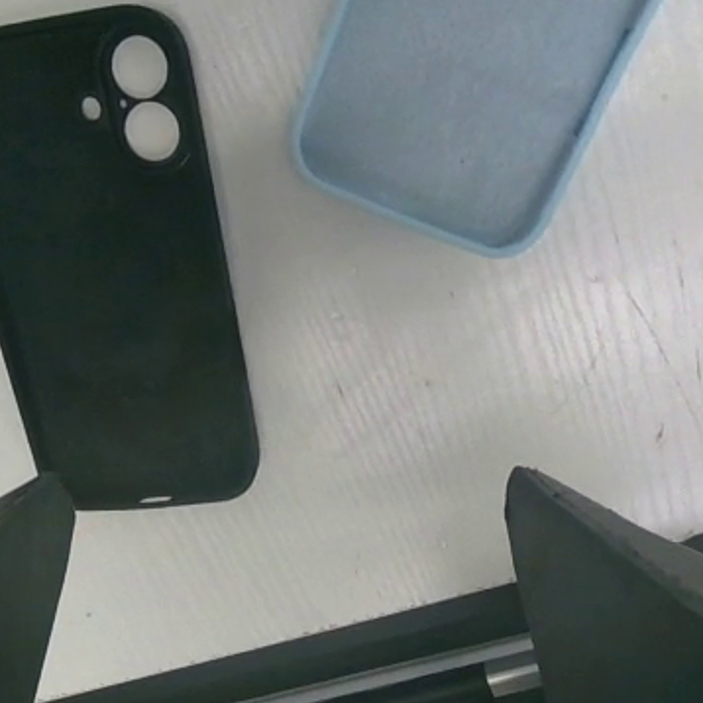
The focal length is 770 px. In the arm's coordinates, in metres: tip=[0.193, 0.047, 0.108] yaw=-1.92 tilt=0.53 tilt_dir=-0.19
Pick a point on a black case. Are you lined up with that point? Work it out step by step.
Black case: pixel (93, 238)
Spot straight below the gripper: (322, 343)
Gap right in the image: about -0.068 m
Gap up in the image: about 0.033 m
Image right, in the arm's axes = (cos(yaw), sin(yaw)) = (cos(-1.92), sin(-1.92)) = (-0.342, -0.940)
Image up, in the arm's axes = (-sin(yaw), cos(yaw)) = (0.940, -0.342)
Move = gap right * image right + gap up * image up = -0.068 * (-0.342, -0.940) + 0.033 * (0.940, -0.342) = (0.054, 0.053) m
Goal = tip + move = (0.193, 0.047) + (0.054, 0.053) = (0.247, 0.100) m
Distance to move = sqrt(0.054^2 + 0.053^2) = 0.076 m
Lined up (within 0.02 m)? 0.076 >= 0.02, so no
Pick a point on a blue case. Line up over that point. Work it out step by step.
Blue case: pixel (486, 30)
Spot straight below the gripper: (322, 343)
Gap right in the image: about 0.043 m
Gap up in the image: about 0.087 m
Image right, in the arm's axes = (cos(yaw), sin(yaw)) = (cos(-1.92), sin(-1.92)) = (-0.342, -0.940)
Image up, in the arm's axes = (-sin(yaw), cos(yaw)) = (0.940, -0.342)
Move = gap right * image right + gap up * image up = 0.043 * (-0.342, -0.940) + 0.087 * (0.940, -0.342) = (0.067, -0.070) m
Goal = tip + move = (0.193, 0.047) + (0.067, -0.070) = (0.260, -0.023) m
Distance to move = sqrt(0.067^2 + (-0.070)^2) = 0.097 m
Lined up before the move (within 0.02 m)? 0.097 >= 0.02, so no
